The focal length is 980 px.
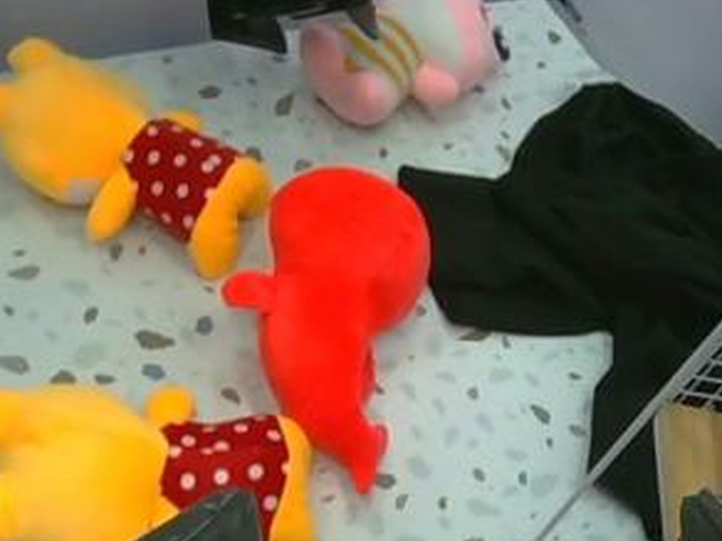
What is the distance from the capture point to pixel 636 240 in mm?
721

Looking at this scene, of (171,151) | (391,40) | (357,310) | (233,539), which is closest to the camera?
(233,539)

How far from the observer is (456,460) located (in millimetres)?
664

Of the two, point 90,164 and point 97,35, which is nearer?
point 90,164

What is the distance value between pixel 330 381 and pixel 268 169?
0.784ft

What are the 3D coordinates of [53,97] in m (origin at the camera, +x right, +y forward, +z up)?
(-0.203, 0.695, 0.113)

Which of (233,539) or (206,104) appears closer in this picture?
(233,539)

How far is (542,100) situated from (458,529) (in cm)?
45.3

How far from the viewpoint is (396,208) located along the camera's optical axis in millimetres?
669

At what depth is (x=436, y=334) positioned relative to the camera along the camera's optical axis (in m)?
0.727

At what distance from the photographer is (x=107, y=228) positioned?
699 millimetres

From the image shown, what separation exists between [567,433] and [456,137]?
298 mm

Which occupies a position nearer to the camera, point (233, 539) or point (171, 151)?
point (233, 539)

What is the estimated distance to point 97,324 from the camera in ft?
2.243

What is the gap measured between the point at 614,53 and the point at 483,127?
203mm

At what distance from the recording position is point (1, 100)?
69.5 cm

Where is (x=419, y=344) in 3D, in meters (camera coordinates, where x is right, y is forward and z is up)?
(0.044, 0.720, -0.055)

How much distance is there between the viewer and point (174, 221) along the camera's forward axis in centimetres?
69.7

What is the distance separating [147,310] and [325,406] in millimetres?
159

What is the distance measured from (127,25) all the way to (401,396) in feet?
1.333

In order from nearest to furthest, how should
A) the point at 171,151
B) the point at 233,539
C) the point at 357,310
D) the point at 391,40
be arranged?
the point at 233,539, the point at 357,310, the point at 171,151, the point at 391,40

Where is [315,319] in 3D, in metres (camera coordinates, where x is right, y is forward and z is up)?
(-0.028, 0.632, -0.033)

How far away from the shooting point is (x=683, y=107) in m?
0.914
